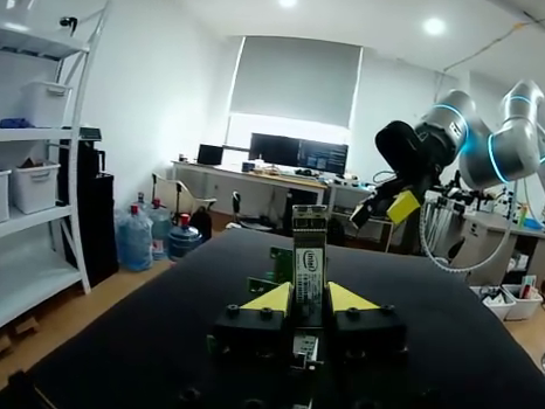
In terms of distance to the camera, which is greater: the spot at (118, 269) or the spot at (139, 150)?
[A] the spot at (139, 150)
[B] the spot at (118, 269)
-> [A] the spot at (139, 150)
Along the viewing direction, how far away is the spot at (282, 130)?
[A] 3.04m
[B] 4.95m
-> [A] 3.04m
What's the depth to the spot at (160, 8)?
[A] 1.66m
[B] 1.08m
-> [A] 1.66m
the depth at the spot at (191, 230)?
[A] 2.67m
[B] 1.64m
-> [B] 1.64m
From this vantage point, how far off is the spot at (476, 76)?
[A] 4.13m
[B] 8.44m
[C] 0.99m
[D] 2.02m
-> [D] 2.02m
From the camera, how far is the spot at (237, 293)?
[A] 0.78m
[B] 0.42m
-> [B] 0.42m
